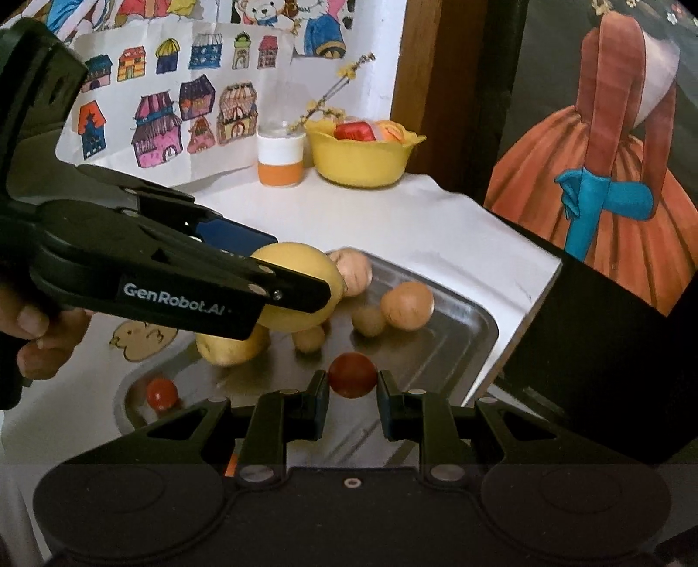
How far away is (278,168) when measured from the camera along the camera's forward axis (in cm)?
50.3

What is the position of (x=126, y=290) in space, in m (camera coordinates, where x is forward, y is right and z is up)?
(0.079, -0.066, 0.003)

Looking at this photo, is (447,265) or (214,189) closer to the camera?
(447,265)

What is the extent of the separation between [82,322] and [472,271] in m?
0.40

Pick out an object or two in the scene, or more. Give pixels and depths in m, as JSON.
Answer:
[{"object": "metal tray", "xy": [480, 322], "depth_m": 0.302}]

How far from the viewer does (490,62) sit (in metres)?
0.58

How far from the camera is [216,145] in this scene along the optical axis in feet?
1.48

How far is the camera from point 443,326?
307 mm

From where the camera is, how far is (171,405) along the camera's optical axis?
20.7cm

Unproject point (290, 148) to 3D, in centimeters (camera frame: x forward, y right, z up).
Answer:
(48.4, -10.0, 24.7)

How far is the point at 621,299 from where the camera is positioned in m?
0.62

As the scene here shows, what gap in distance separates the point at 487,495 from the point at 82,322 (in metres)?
0.17

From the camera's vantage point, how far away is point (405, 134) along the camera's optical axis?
56.9 centimetres

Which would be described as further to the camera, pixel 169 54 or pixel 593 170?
pixel 593 170

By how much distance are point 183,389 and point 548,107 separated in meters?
0.84

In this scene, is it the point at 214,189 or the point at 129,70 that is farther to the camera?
the point at 214,189

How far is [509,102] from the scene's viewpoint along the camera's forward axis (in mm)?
604

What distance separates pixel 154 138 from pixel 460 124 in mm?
664
